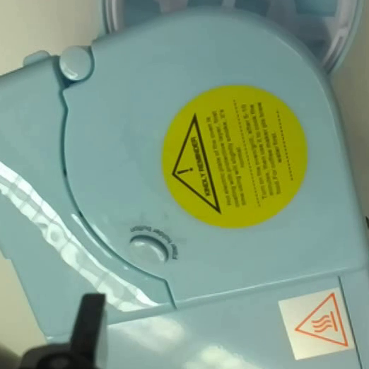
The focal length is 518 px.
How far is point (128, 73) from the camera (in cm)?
23.3
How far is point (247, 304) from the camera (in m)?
0.264
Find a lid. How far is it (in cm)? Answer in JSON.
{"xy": [142, 165], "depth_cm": 24.5}
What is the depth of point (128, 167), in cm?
24.6
